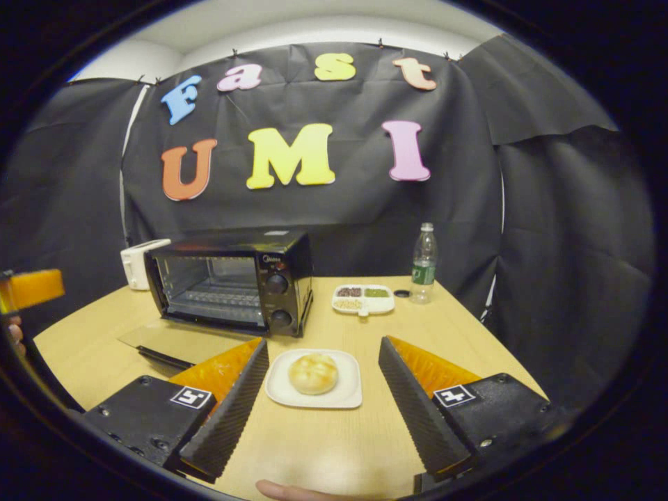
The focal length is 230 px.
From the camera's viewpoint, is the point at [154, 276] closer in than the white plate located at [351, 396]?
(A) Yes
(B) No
(B)
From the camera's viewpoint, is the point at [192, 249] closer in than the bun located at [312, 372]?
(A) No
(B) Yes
(A)
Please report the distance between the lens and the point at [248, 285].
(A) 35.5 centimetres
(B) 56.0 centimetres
(B)
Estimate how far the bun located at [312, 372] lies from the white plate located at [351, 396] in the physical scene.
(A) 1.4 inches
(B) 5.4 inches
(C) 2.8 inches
(C)
